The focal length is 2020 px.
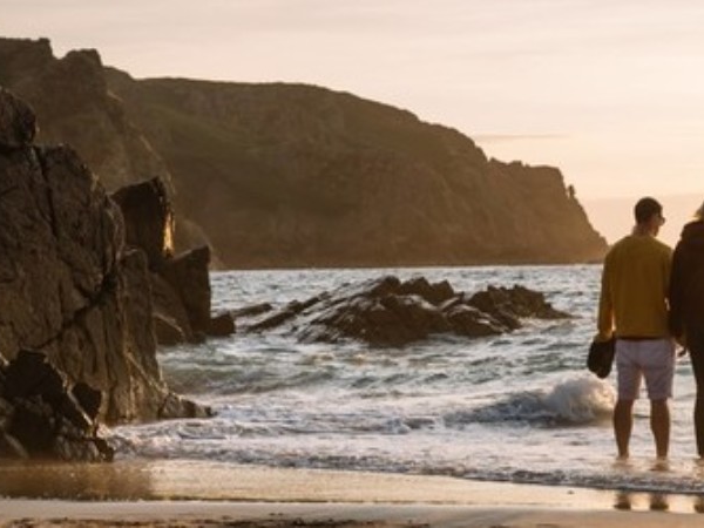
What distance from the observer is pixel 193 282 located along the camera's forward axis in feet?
127

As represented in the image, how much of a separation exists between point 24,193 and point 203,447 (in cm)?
280

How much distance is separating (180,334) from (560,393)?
15561mm

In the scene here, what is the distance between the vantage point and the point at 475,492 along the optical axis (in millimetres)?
11285

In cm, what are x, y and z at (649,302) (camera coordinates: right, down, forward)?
(196, 25, 1327)

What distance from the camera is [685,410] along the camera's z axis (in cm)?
1798

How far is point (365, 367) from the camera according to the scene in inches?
1007

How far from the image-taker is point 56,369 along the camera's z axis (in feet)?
49.9

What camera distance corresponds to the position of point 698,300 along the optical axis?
42.9ft

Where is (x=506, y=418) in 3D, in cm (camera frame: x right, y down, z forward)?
(134, 134, 1759)

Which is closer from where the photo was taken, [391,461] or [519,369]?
[391,461]

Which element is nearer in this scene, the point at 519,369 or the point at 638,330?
the point at 638,330

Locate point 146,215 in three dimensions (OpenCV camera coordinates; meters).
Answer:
(-2.86, -0.68, 28.58)

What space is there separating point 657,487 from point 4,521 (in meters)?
4.31

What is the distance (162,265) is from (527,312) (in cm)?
1581

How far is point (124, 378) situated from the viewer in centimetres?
1730

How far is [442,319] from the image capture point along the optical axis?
1475 inches

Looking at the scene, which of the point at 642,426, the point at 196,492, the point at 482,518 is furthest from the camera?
the point at 642,426

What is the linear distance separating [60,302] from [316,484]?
525cm

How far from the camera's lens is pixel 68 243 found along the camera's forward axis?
1659cm

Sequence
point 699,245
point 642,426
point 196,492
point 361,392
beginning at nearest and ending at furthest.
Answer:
point 196,492
point 699,245
point 642,426
point 361,392

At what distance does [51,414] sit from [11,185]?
3214 mm

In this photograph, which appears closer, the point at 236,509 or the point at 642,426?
the point at 236,509
